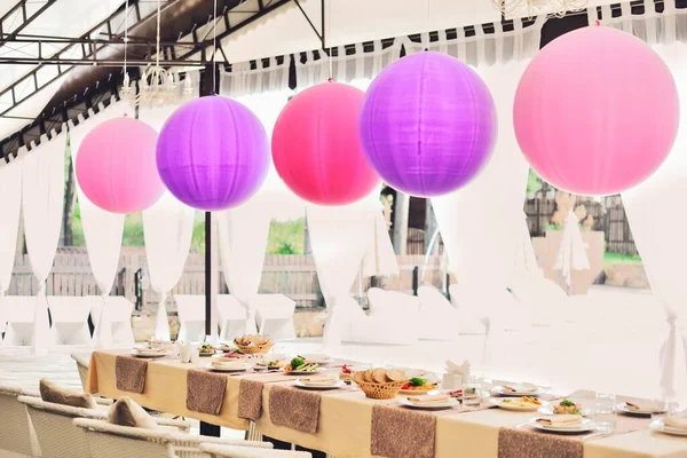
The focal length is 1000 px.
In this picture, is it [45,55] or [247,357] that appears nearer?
[247,357]

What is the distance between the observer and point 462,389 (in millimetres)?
4562

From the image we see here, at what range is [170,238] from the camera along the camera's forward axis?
33.9 ft

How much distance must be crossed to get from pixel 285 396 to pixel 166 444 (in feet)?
3.44

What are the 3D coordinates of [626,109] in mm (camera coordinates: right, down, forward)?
(972, -410, 3438)

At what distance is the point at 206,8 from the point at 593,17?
3861 mm

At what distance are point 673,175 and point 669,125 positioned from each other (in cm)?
255

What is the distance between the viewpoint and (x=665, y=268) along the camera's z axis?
19.6 ft

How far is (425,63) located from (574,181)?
81 centimetres

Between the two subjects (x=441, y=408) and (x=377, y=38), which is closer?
(x=441, y=408)

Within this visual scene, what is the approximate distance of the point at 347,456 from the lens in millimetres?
4414

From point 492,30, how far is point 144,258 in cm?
1050

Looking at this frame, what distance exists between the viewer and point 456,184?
4207mm

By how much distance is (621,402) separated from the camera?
13.6 feet

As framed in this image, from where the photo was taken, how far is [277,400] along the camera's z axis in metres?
4.77

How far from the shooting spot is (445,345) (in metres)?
12.0

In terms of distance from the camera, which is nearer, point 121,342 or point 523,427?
point 523,427

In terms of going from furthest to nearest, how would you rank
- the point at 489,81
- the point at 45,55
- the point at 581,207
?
1. the point at 581,207
2. the point at 45,55
3. the point at 489,81

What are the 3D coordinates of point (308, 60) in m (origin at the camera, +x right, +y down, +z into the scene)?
(-0.29, -1.42, 8.44)

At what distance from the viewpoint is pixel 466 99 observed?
4000mm

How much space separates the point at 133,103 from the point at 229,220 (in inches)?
105

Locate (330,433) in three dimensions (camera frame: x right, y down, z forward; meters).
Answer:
(-0.06, 0.92, 4.51)

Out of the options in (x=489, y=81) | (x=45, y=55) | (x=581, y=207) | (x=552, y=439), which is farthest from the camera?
(x=581, y=207)
